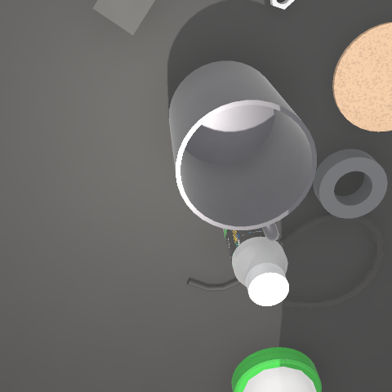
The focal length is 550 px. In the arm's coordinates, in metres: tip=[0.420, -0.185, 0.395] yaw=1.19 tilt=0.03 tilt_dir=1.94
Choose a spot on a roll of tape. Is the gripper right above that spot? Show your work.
Roll of tape: at (357, 199)
Going straight down, the gripper lands at: (151, 19)
Error right in the picture ≈ 0.172 m
Error up in the picture ≈ -0.155 m
Picture right, in the arm's axes = (cos(yaw), sin(yaw)) = (cos(1.19), sin(1.19)) = (0.372, 0.928)
Picture up, in the arm's axes = (-sin(yaw), cos(yaw)) = (-0.928, 0.372)
Move = error right × picture right + error up × picture up = 0.172 × (0.372, 0.928) + (-0.155) × (-0.928, 0.372) = (0.208, 0.102) m
New position = tip + move = (0.420, -0.185) + (0.208, 0.102) = (0.628, -0.083) m
Distance to move = √(0.208² + 0.102²) = 0.232 m
Lined up (within 0.02 m)? 0.232 ≥ 0.02, so no
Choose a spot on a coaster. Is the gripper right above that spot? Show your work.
Coaster: at (389, 76)
Going straight down, the gripper lands at: (151, 19)
Error right in the picture ≈ 0.187 m
Error up in the picture ≈ -0.050 m
Picture right, in the arm's axes = (cos(yaw), sin(yaw)) = (cos(1.19), sin(1.19)) = (0.372, 0.928)
Picture up, in the arm's axes = (-sin(yaw), cos(yaw)) = (-0.928, 0.372)
Move = error right × picture right + error up × picture up = 0.187 × (0.372, 0.928) + (-0.050) × (-0.928, 0.372) = (0.116, 0.155) m
New position = tip + move = (0.420, -0.185) + (0.116, 0.155) = (0.536, -0.030) m
Distance to move = √(0.116² + 0.155²) = 0.194 m
Lined up (within 0.02 m)? 0.194 ≥ 0.02, so no
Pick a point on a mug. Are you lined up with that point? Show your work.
Mug: at (238, 149)
Going straight down, the gripper lands at: (151, 19)
Error right in the picture ≈ 0.070 m
Error up in the picture ≈ -0.107 m
Picture right, in the arm's axes = (cos(yaw), sin(yaw)) = (cos(1.19), sin(1.19)) = (0.372, 0.928)
Picture up, in the arm's axes = (-sin(yaw), cos(yaw)) = (-0.928, 0.372)
Move = error right × picture right + error up × picture up = 0.070 × (0.372, 0.928) + (-0.107) × (-0.928, 0.372) = (0.125, 0.025) m
New position = tip + move = (0.420, -0.185) + (0.125, 0.025) = (0.545, -0.160) m
Distance to move = √(0.125² + 0.025²) = 0.127 m
Lined up (within 0.02 m)? 0.127 ≥ 0.02, so no
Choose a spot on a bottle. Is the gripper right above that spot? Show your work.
Bottle: at (258, 265)
Going straight down, the gripper lands at: (151, 19)
Error right in the picture ≈ 0.074 m
Error up in the picture ≈ -0.168 m
Picture right, in the arm's axes = (cos(yaw), sin(yaw)) = (cos(1.19), sin(1.19)) = (0.372, 0.928)
Picture up, in the arm's axes = (-sin(yaw), cos(yaw)) = (-0.928, 0.372)
Move = error right × picture right + error up × picture up = 0.074 × (0.372, 0.928) + (-0.168) × (-0.928, 0.372) = (0.183, 0.006) m
New position = tip + move = (0.420, -0.185) + (0.183, 0.006) = (0.603, -0.179) m
Distance to move = √(0.183² + 0.006²) = 0.183 m
Lined up (within 0.02 m)? 0.183 ≥ 0.02, so no
